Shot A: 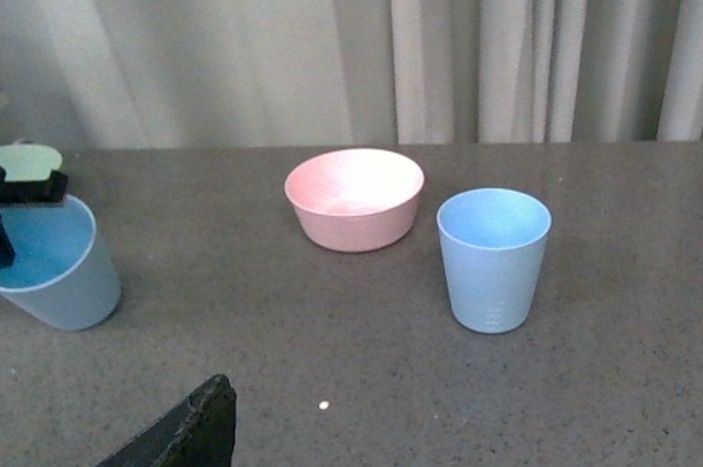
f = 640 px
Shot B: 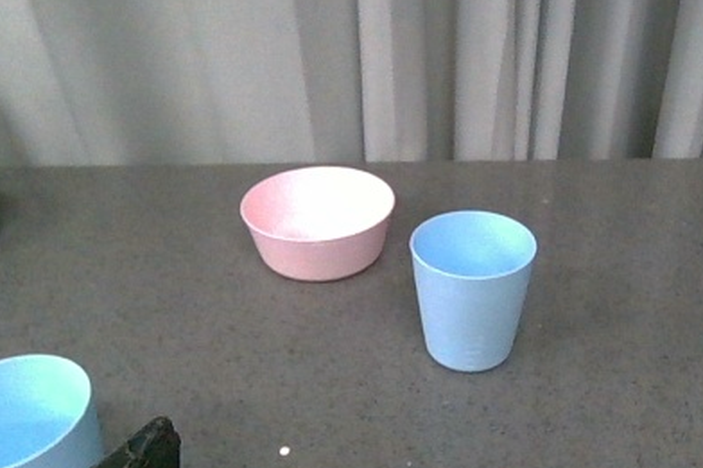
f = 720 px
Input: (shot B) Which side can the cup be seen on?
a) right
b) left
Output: a
